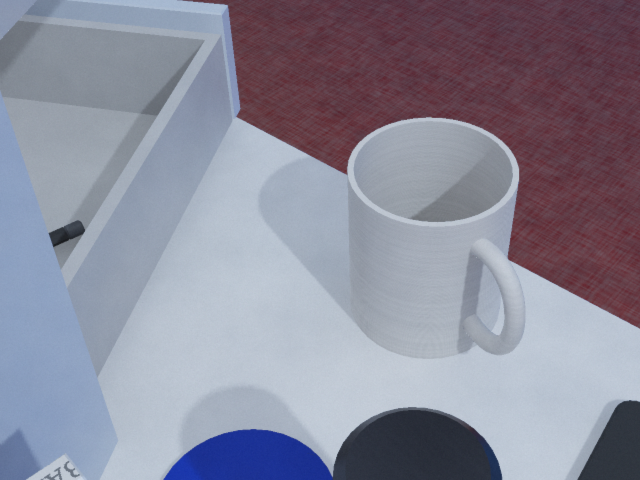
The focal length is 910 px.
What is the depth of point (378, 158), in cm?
47.9
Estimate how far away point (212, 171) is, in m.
0.60
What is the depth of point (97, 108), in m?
0.63
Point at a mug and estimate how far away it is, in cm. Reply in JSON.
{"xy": [433, 264], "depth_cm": 43.3}
